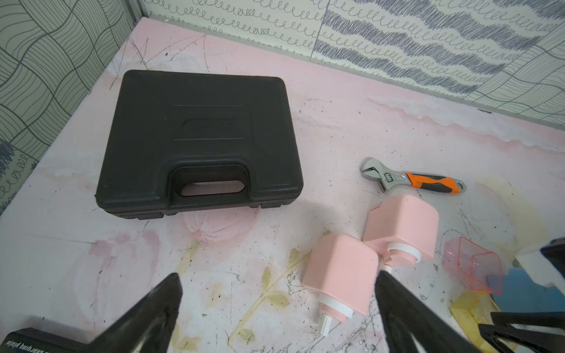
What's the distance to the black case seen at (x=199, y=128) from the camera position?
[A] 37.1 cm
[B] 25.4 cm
[B]
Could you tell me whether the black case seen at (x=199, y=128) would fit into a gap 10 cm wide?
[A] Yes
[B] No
[B]
